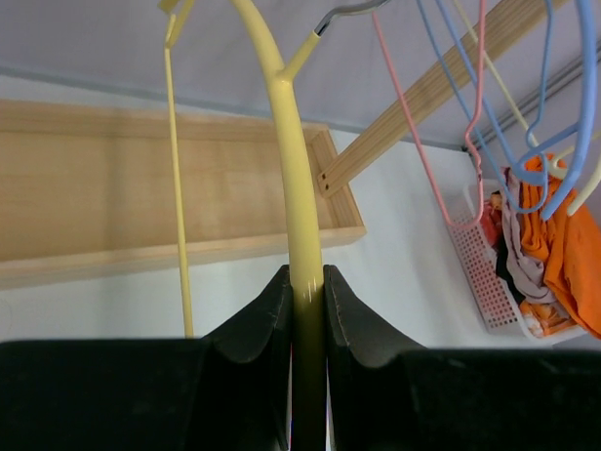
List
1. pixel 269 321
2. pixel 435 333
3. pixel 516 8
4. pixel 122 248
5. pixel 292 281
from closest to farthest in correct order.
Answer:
pixel 269 321, pixel 292 281, pixel 516 8, pixel 122 248, pixel 435 333

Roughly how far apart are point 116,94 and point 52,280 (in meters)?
0.336

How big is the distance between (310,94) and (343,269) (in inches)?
14.21

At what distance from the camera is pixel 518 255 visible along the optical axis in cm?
63.8

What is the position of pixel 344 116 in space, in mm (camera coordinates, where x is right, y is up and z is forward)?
(100, 246, 860)

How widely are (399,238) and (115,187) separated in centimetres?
52.8

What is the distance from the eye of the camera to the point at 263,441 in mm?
71

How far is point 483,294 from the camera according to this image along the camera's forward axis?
76.7 centimetres

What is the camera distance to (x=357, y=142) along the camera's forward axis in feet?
2.060

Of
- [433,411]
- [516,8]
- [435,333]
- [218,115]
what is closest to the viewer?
[433,411]

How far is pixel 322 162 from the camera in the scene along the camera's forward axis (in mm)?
743

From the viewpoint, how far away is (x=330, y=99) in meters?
0.795

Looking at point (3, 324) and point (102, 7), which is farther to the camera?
point (102, 7)

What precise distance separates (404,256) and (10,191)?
64.8 cm

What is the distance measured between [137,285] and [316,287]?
0.456m

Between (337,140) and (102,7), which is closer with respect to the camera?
(102,7)

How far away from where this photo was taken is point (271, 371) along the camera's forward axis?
0.070 m

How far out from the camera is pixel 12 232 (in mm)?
467

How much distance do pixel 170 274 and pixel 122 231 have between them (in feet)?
0.288

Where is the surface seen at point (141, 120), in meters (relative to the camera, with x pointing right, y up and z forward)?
(-0.240, 0.159, 0.578)

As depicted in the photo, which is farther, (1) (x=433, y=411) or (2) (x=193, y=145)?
(2) (x=193, y=145)

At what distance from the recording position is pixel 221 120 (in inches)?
25.28

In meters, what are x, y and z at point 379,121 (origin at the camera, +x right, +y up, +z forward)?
(0.120, 0.159, 0.581)
